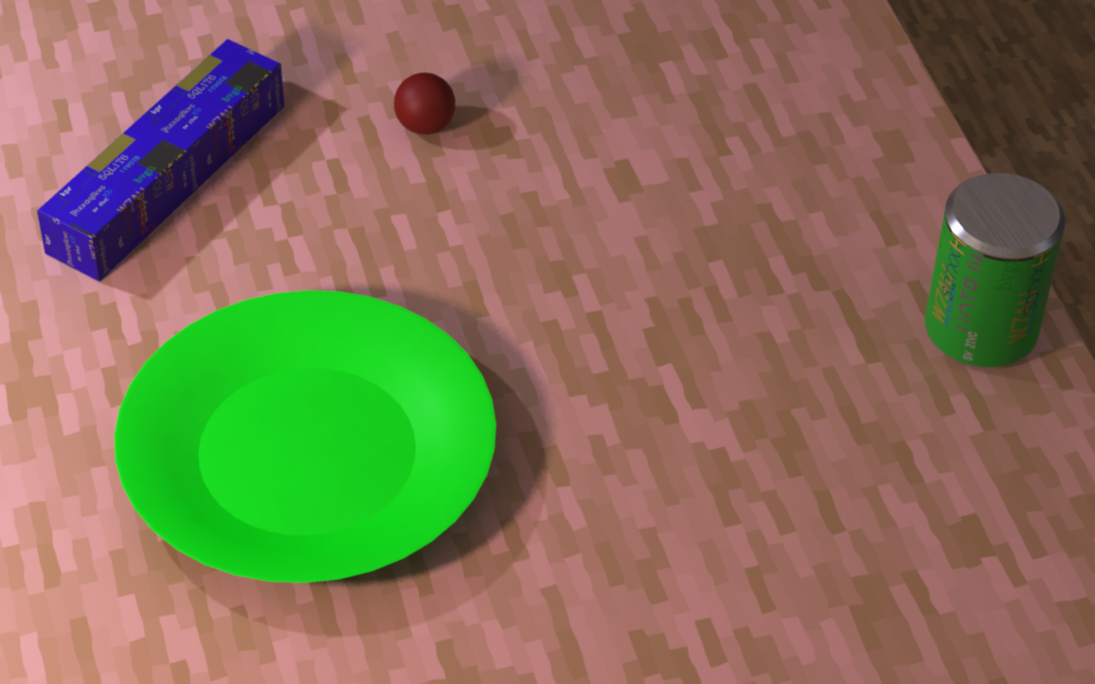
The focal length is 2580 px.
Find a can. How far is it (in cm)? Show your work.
Position in the image: (993, 269)
Endpoints: (975, 366), (1013, 174)
Apparent span = √((1013 − 975)² + (366 − 174)²) = 196 px
Physical span ≈ 12.6 cm
Distance from the camera = focal length × physical span ÷ apparent span = 2580 × 12.6 ÷ 196 = 165.9 cm
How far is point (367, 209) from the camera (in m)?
1.74
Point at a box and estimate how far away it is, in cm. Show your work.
Position in the image: (161, 160)
Endpoints: (54, 258), (267, 57)
Apparent span = √((267 − 54)² + (258 − 57)²) = 293 px
Physical span ≈ 20.9 cm
Distance from the camera = focal length × physical span ÷ apparent span = 2580 × 20.9 ÷ 293 = 184.0 cm
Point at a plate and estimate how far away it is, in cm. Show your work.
Position in the image: (304, 436)
Endpoints: (114, 455), (495, 417)
Apparent span = √((495 − 114)² + (455 − 417)²) = 383 px
Physical span ≈ 23.3 cm
Distance from the camera = focal length × physical span ÷ apparent span = 2580 × 23.3 ÷ 383 = 157.0 cm
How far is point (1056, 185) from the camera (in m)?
3.01
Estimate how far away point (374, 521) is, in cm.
155.3
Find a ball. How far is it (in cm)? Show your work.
Position in the image: (424, 103)
Endpoints: (393, 103), (454, 103)
Apparent span = 454 − 393 = 61 px
Physical span ≈ 4.2 cm
Distance from the camera = focal length × physical span ÷ apparent span = 2580 × 4.2 ÷ 61 = 177.6 cm
